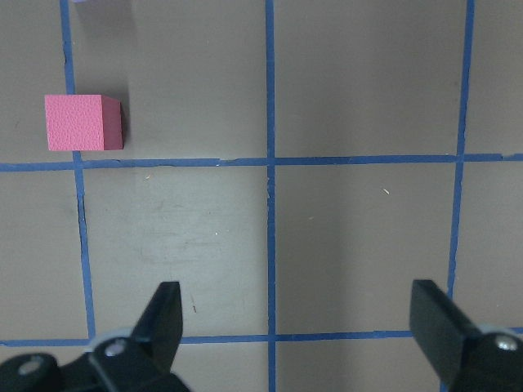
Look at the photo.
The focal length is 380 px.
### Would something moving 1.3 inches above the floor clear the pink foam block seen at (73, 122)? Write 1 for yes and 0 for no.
0

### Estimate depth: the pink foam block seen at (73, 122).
16.0 inches.

